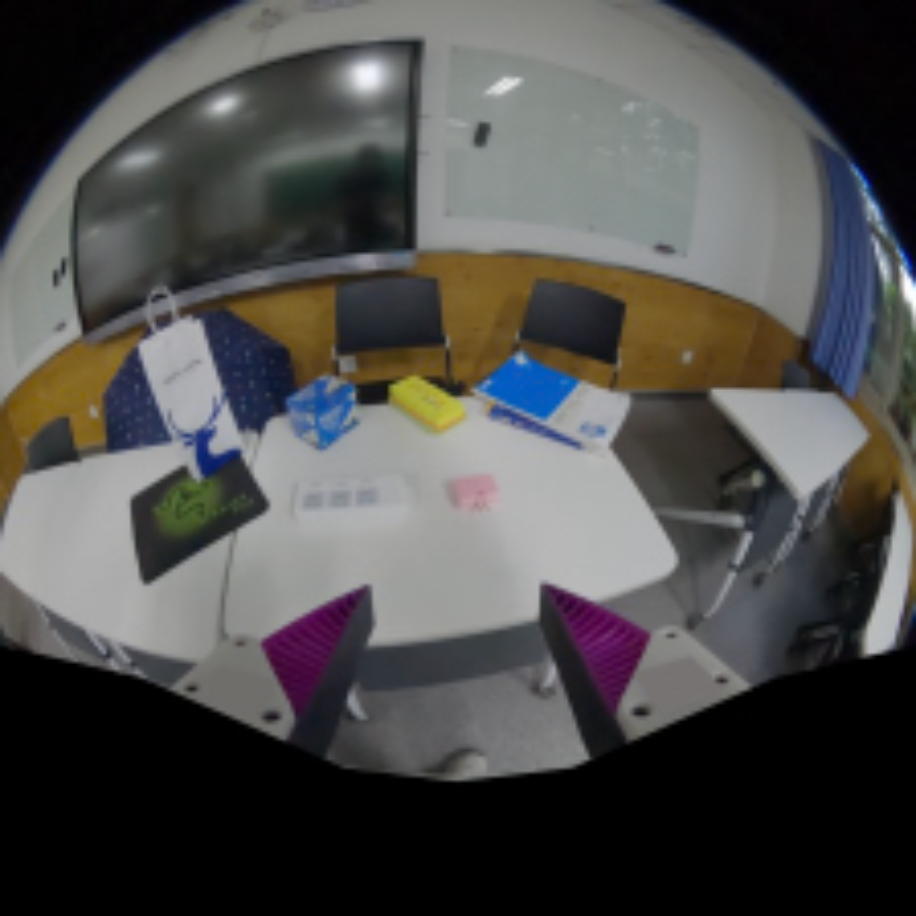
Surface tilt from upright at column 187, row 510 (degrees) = 89
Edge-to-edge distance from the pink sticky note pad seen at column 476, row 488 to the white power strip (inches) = 3
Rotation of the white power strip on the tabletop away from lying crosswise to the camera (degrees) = 8
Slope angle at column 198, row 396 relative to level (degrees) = 86
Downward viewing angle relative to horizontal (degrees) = 43
